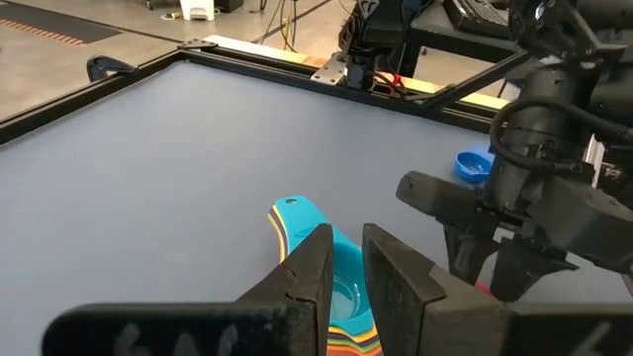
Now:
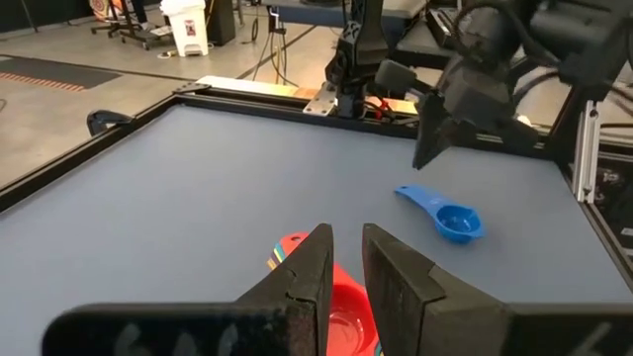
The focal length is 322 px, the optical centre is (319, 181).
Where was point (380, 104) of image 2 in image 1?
[392, 79]
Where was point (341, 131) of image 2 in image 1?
[348, 101]
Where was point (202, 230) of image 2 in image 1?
[200, 184]
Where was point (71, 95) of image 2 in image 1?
[69, 48]
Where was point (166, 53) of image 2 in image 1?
[170, 15]
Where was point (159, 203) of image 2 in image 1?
[158, 154]
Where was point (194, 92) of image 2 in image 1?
[200, 49]
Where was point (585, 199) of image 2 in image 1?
hidden
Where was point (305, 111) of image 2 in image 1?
[313, 78]
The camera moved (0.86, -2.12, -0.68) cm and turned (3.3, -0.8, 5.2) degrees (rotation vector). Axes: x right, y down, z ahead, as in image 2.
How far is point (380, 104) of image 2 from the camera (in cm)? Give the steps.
Match in image 1: (392, 79)
Lens distortion: small
Corrected for the turn = (392, 79) rotated by (-3.3, 0.8, -5.2) degrees = (387, 92)
Parallax in y = 92 - 104 = -12 px
Pixels from centre = 92 - 181 = -89 px
Depth = (focal length * move down - pixels from centre * move ahead) / parallax = (322 * (-2.12) - (-89) * (-0.68)) / (-12) = (-682.64 - 60.52) / (-12) = -743.16 / (-12) = 61.9 cm
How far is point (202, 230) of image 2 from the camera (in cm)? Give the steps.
Match in image 1: (200, 184)
Lens distortion: small
Corrected for the turn = (200, 184) rotated by (-3.3, 0.8, -5.2) degrees = (206, 213)
Parallax in y = 213 - 230 = -17 px
Pixels from centre = 213 - 181 = 32 px
Depth = (focal length * move down - pixels from centre * move ahead) / parallax = (322 * (-2.12) - 32 * (-0.68)) / (-17) = (-682.64 - (-21.76)) / (-17) = -660.88 / (-17) = 38.9 cm
